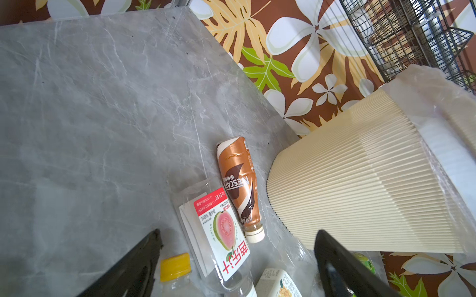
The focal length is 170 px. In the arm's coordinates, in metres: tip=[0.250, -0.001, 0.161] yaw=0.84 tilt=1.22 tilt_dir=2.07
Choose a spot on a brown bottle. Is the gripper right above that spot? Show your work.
Brown bottle: pixel (235, 163)
Spot straight below the gripper: (147, 256)
Gap right in the picture ≈ 0.085 m
Gap up in the picture ≈ 0.124 m
Picture right, in the arm's axes = (cos(yaw), sin(yaw)) = (cos(0.84), sin(0.84)) = (0.667, 0.745)
Picture up, in the arm's axes = (-sin(yaw), cos(yaw)) = (-0.745, 0.667)
Move = gap right × picture right + gap up × picture up = 0.085 × (0.667, 0.745) + 0.124 × (-0.745, 0.667) = (-0.036, 0.146) m
Goal = tip + move = (0.250, -0.001) + (-0.036, 0.146) = (0.214, 0.145) m
Distance to move = √((-0.036)² + 0.146²) = 0.150 m
Lined up (within 0.02 m)? 0.150 ≥ 0.02, so no
